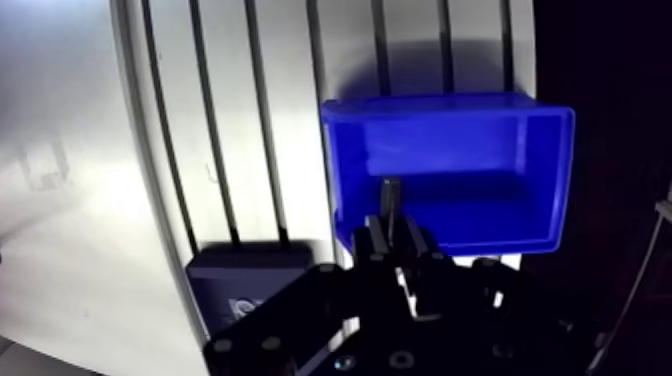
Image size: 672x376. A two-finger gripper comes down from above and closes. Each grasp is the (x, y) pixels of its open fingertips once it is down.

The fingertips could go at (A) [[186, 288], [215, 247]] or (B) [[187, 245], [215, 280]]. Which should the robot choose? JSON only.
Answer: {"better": "B", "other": "slips"}

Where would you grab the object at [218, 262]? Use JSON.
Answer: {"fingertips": [[218, 241], [238, 280]]}

